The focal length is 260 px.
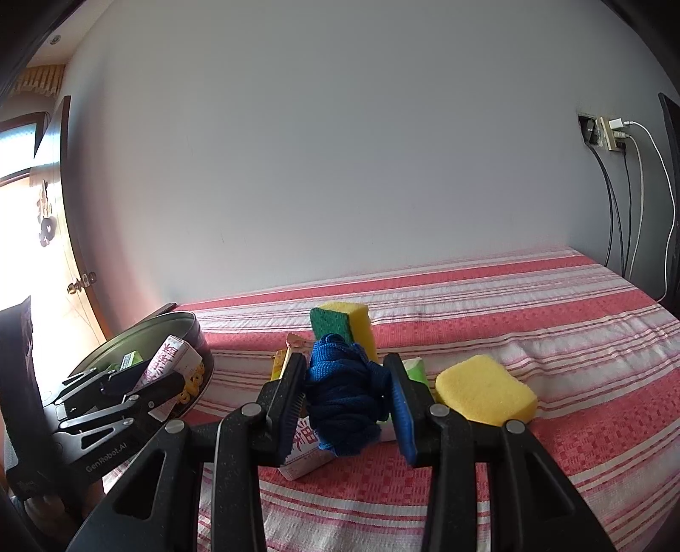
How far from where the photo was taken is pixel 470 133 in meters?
0.38

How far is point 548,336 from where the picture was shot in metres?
0.21

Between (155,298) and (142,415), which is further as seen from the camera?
(155,298)

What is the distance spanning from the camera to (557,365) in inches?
6.61

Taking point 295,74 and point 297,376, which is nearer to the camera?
point 297,376

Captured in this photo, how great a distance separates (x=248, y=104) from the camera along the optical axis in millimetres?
439

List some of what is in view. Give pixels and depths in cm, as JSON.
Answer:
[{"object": "red striped tablecloth", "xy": [510, 323], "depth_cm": 25.1}, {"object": "yellow sponge", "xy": [485, 395], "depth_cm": 14.3}, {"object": "packet", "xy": [172, 361], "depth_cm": 16.6}]

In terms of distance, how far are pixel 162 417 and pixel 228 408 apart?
0.288 ft

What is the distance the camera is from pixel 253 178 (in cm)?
50.9

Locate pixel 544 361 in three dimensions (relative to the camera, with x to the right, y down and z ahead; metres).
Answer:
(0.184, 0.063, 0.179)

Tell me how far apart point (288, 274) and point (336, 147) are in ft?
0.96

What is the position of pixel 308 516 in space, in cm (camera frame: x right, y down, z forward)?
(-2.1, 13.8, 11.7)

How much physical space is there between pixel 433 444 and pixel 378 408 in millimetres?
36

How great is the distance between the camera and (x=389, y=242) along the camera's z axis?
50.6cm

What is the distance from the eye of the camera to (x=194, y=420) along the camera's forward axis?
217 mm

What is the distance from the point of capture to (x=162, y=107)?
18.33 inches

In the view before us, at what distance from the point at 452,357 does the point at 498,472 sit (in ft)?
0.63

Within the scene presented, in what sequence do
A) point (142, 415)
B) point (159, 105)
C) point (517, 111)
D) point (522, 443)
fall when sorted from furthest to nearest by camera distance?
point (159, 105), point (517, 111), point (142, 415), point (522, 443)
